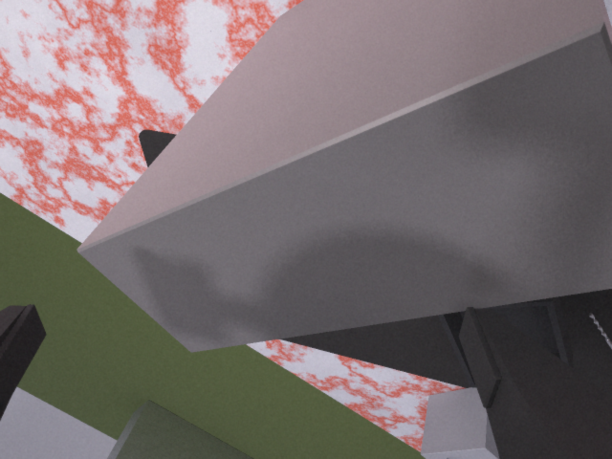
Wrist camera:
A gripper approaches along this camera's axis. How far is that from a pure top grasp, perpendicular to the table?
around 47 degrees

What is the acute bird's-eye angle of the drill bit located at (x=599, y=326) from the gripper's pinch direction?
around 47 degrees

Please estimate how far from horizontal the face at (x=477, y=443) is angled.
around 90 degrees

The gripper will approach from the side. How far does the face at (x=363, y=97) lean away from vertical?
around 0 degrees

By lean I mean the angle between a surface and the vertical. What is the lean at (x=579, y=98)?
around 90 degrees

